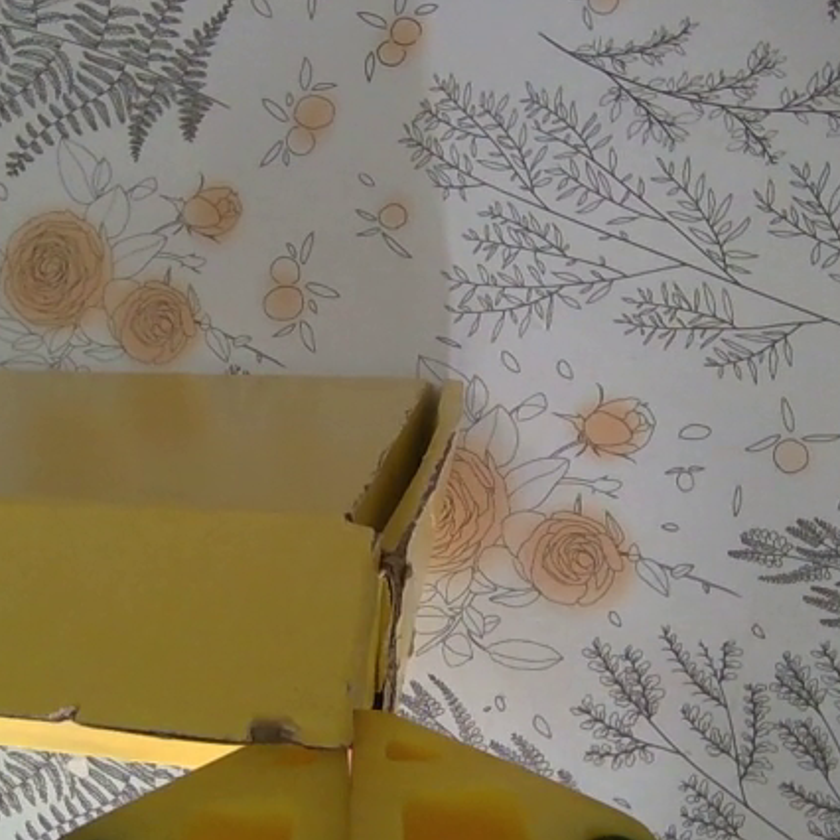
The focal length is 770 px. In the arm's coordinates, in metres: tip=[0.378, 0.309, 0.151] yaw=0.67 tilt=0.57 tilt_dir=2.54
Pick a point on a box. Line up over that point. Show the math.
Box: at (121, 564)
Where the gripper would land: (429, 627)
Error right in the image ≈ -0.026 m
Error up in the image ≈ 0.023 m
Image right, in the arm's axes = (cos(yaw), sin(yaw)) = (cos(0.67), sin(0.67)) = (0.784, 0.621)
Image up, in the arm's axes = (-sin(yaw), cos(yaw)) = (-0.621, 0.784)
Move = error right × image right + error up × image up = -0.026 × (0.784, 0.621) + 0.023 × (-0.621, 0.784) = (-0.035, 0.002) m
Target = tip + move = (0.378, 0.309) + (-0.035, 0.002) = (0.343, 0.311) m
Length of the move = √((-0.035)² + 0.002²) = 0.035 m
Already lined up (within 0.02 m)? 0.035 ≥ 0.02, so no
